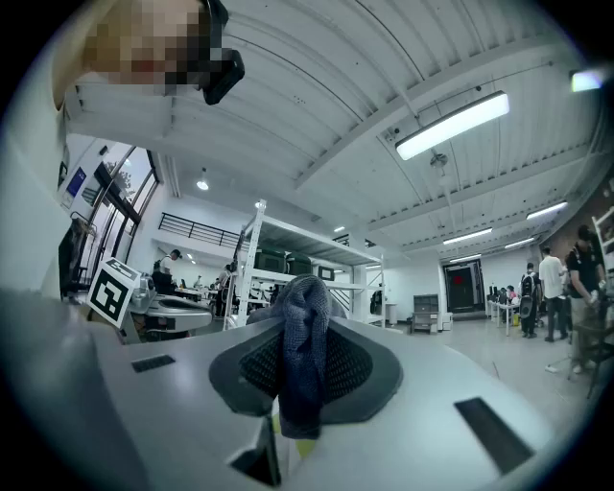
[INFO] direct distance the surface at (x=427, y=195)–the surface at (x=416, y=135): 1.5 metres
[INFO] camera range to the surface at (x=205, y=230): 5.7 metres
[INFO] cloth (x, y): (x=304, y=353)
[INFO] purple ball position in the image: Not in this picture
